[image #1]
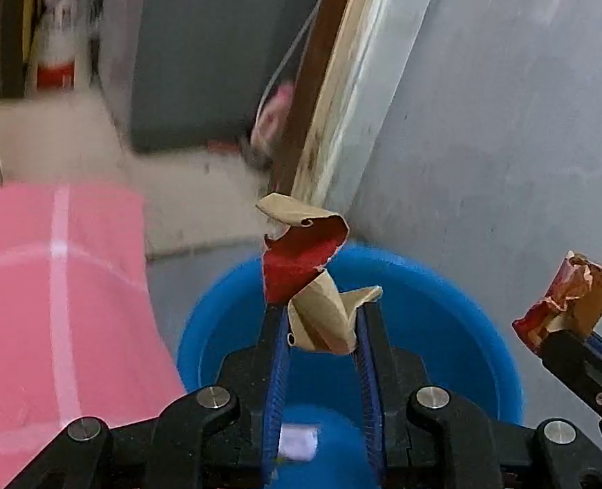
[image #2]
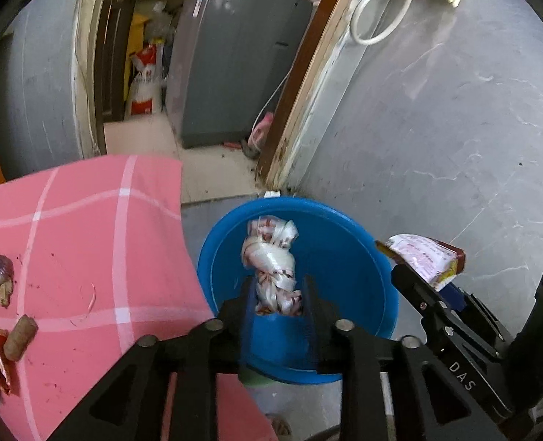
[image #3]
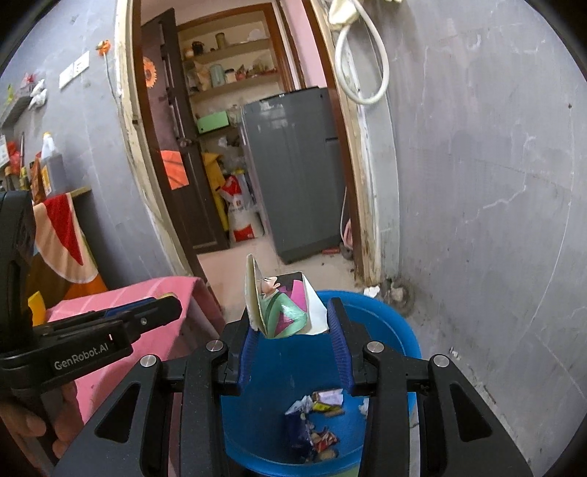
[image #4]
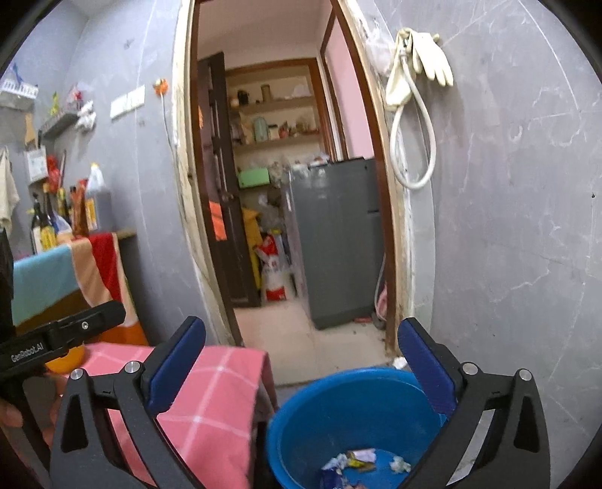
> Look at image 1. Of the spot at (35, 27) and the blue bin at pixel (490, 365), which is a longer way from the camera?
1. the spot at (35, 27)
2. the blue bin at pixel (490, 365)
1
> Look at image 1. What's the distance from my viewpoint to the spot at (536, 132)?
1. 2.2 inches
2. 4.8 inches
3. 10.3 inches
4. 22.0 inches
4
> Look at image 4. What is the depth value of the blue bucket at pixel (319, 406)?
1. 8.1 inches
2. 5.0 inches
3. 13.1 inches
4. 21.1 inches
3
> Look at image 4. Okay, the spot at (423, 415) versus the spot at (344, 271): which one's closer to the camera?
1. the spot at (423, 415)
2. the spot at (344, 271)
1
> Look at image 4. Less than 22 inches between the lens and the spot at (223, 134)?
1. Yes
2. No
2
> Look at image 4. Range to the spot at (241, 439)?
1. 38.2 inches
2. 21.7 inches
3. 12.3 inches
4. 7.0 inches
4
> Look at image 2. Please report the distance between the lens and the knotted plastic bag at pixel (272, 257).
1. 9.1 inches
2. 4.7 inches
2
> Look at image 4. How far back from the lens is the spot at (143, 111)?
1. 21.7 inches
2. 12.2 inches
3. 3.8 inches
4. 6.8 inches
1
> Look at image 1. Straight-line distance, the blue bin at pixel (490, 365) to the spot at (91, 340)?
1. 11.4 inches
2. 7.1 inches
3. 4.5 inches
1
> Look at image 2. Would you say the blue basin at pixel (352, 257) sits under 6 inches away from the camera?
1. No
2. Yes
1
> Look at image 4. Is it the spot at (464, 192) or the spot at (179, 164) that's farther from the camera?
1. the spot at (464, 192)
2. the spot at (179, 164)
2
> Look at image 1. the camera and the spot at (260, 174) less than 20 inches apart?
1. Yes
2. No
2
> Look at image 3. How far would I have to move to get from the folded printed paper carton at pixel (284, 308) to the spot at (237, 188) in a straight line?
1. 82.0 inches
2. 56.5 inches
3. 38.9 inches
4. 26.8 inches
2
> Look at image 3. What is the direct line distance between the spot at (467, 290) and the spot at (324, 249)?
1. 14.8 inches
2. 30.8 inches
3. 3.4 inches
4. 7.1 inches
2
